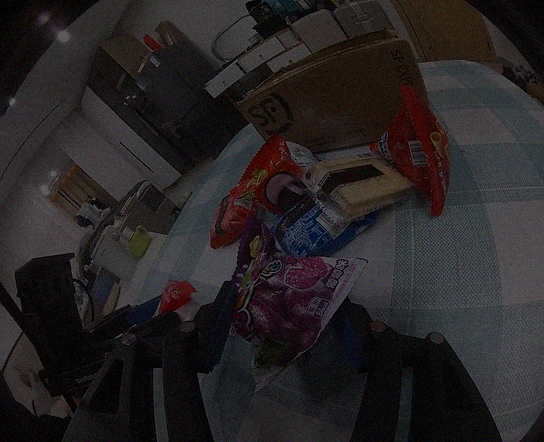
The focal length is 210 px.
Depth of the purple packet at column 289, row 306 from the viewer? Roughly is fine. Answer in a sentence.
The camera is 101 mm from the purple packet at column 289, row 306.
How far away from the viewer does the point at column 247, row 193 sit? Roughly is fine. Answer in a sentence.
The camera is 164 mm from the point at column 247, row 193.
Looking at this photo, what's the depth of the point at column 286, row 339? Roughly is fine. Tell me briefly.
Close to 94 mm.
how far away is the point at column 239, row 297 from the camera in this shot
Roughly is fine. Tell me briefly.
Close to 109 mm.
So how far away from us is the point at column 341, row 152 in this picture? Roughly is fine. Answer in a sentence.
Its depth is about 217 mm.
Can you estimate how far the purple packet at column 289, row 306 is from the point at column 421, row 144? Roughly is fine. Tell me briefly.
About 127 mm, straight-line.
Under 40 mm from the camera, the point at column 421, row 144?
No
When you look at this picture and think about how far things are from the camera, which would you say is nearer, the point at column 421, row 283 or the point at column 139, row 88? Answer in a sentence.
I'd say the point at column 421, row 283.
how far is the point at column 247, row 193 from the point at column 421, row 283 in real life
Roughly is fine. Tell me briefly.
Somewhere around 142 mm.
